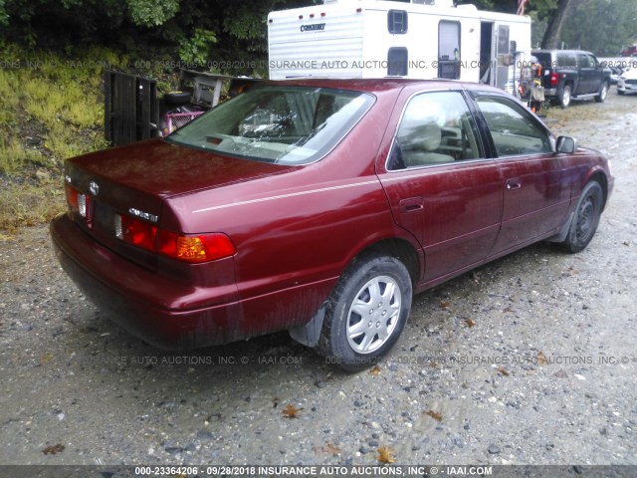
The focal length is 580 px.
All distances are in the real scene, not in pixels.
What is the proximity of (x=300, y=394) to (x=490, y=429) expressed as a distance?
1.02 m

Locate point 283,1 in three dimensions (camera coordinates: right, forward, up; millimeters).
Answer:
(-802, 13180, 5390)

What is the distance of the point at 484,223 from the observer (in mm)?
4027

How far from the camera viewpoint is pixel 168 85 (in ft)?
37.7

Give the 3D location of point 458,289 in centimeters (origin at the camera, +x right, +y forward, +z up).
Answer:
(113, 469, -41)

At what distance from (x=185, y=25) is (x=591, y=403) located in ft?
37.2

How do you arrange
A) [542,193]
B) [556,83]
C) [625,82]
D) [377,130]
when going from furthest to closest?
[625,82], [556,83], [542,193], [377,130]

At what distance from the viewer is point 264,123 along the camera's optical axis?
3576mm

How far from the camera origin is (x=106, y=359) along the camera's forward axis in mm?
3512

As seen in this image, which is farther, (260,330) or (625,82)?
(625,82)

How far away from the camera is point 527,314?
4.27 meters

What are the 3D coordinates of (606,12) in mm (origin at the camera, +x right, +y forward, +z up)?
(22492, 45312, 17675)

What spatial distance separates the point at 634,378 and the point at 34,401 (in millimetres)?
3435

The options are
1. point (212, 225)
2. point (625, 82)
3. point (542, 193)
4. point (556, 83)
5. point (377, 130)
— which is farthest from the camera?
point (625, 82)

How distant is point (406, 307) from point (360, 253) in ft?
1.82

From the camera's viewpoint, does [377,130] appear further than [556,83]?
No

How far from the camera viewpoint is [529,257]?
544 centimetres

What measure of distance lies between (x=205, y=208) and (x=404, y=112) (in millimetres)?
1527

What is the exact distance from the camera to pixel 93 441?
2807 mm

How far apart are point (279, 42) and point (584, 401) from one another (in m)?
9.35

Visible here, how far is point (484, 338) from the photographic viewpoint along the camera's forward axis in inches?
154

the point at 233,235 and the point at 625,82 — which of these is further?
the point at 625,82

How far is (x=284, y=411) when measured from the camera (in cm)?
309
